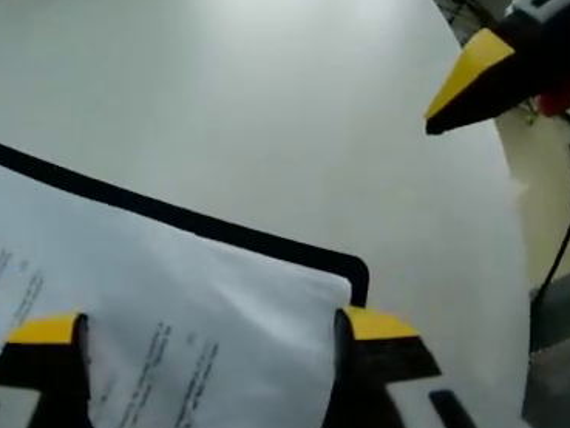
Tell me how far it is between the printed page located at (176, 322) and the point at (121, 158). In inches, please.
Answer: About 3.9 inches.
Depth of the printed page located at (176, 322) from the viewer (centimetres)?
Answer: About 11.7 centimetres.
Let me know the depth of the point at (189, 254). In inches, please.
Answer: About 5.2 inches.
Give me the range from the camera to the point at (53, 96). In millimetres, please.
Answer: About 174 millimetres.
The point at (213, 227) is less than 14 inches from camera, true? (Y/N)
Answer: Y.
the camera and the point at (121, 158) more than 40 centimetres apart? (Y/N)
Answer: N.
